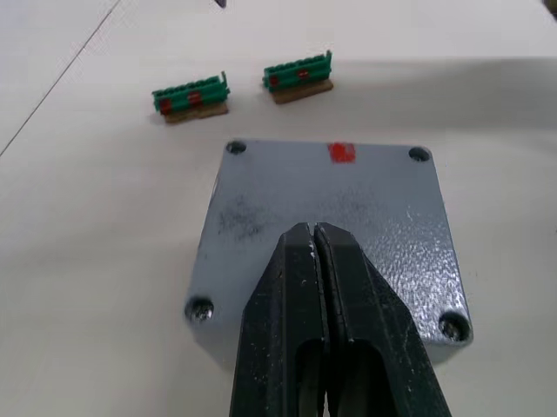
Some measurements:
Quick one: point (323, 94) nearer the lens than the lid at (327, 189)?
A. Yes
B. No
B

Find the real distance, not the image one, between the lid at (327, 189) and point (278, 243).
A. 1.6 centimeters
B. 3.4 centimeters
B

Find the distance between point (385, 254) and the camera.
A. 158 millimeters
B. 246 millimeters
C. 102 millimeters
C

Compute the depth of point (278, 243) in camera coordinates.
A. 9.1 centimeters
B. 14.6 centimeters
A

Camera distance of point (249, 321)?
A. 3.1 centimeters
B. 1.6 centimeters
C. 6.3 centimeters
C

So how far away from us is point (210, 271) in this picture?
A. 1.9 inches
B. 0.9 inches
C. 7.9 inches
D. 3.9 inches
D

